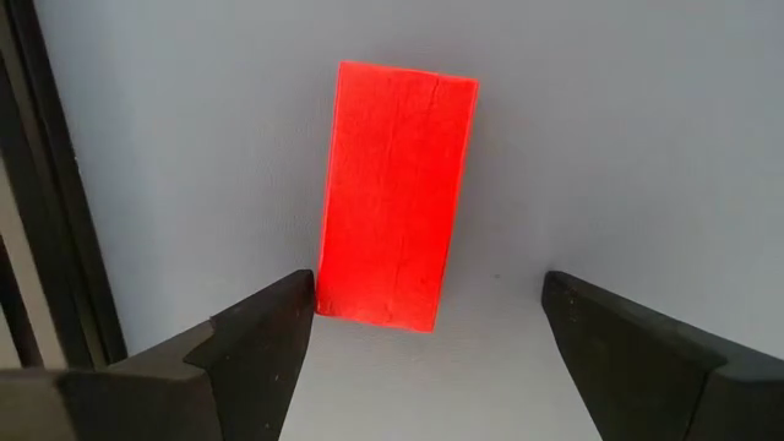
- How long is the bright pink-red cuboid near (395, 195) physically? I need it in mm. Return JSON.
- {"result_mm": 56}
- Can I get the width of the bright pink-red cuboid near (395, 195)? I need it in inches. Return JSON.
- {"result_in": 1.1}
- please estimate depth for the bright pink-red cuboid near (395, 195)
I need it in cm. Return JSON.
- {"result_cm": 8.5}
